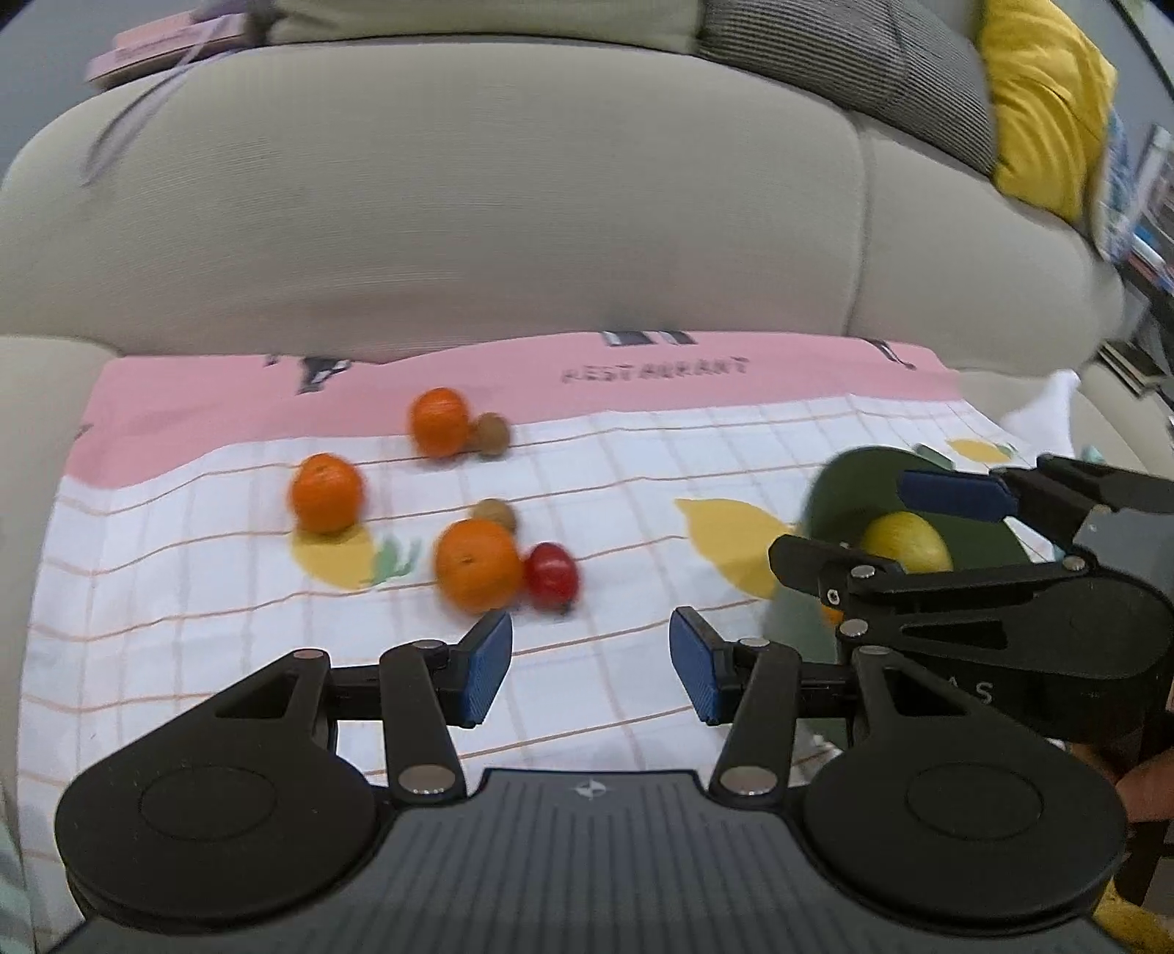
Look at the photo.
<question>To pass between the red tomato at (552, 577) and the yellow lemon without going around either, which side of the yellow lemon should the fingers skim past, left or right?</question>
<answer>Left.</answer>
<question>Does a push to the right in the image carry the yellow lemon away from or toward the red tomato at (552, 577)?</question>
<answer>Away from.</answer>
